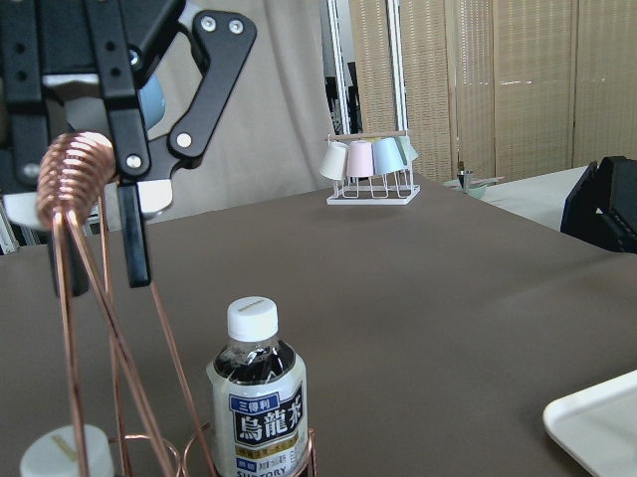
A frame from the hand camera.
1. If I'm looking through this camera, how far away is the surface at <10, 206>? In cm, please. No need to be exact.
16 cm
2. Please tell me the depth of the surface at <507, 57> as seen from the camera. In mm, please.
2058 mm
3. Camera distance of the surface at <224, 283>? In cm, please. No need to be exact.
85 cm
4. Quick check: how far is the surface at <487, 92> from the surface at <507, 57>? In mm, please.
181 mm
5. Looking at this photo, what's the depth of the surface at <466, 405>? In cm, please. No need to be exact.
47 cm
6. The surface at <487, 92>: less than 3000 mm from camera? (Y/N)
Y
